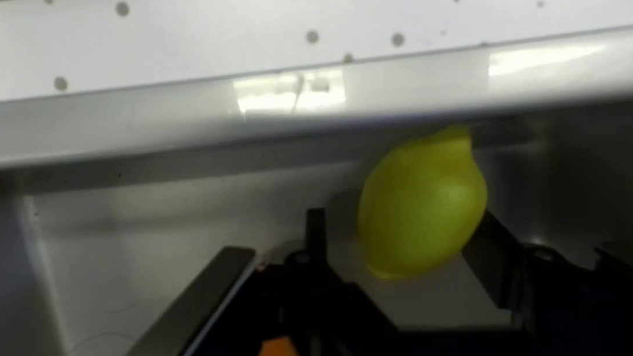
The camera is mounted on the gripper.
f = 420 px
Tell me how far into the scene the grey sink at pixel <133, 124> sits, measured from the camera. In inches, please. Digits only.
Answer: 4.2
the depth at the yellow-green lemon toy? In inches, please. Digits only.
Answer: 5.0
